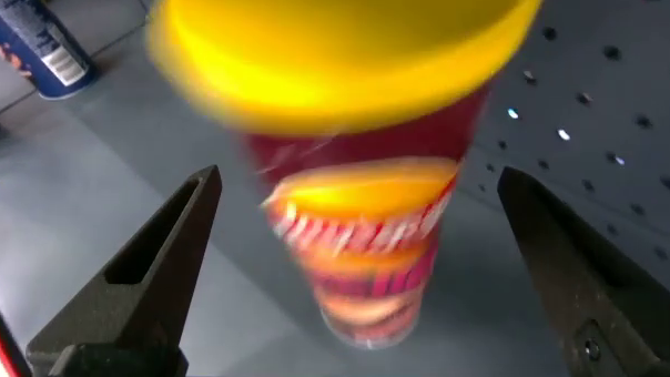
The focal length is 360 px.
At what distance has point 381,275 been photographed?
115 millimetres

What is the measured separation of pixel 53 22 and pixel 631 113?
479 millimetres

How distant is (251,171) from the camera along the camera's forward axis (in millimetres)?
320

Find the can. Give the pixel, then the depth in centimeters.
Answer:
[364, 235], 9.3 centimeters

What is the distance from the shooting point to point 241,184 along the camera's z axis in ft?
1.029

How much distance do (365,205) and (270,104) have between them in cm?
3.3

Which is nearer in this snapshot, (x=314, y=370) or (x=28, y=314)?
(x=314, y=370)

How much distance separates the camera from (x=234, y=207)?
0.988 ft

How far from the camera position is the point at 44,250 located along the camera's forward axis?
29.5 cm

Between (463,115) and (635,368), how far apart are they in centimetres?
5.6

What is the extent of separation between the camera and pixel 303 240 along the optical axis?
10.2 centimetres

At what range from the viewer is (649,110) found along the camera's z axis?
0.161m

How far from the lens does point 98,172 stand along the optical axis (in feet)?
1.105

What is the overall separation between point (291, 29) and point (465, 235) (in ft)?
0.765

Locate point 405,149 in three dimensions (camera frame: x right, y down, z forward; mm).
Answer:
(13, -8, 70)

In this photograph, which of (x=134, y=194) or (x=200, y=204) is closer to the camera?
(x=200, y=204)

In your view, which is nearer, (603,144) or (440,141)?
(440,141)

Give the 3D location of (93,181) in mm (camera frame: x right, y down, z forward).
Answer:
(-223, -7, 332)
